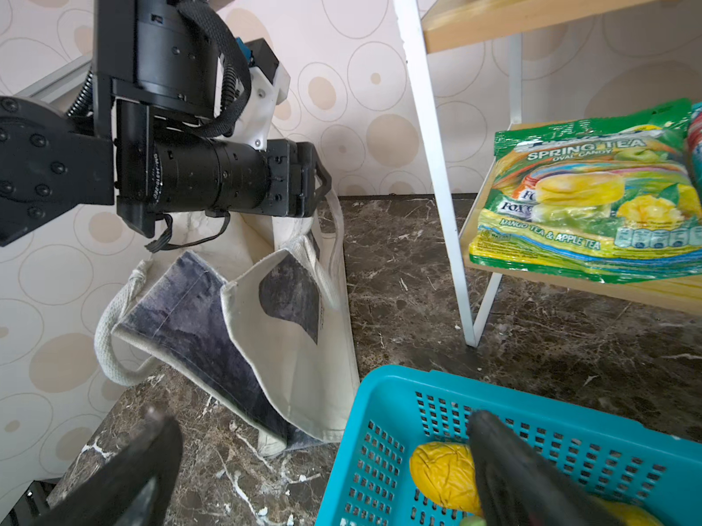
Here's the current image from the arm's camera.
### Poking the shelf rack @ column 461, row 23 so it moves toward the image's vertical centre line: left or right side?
right

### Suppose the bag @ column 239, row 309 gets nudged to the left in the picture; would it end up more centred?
no

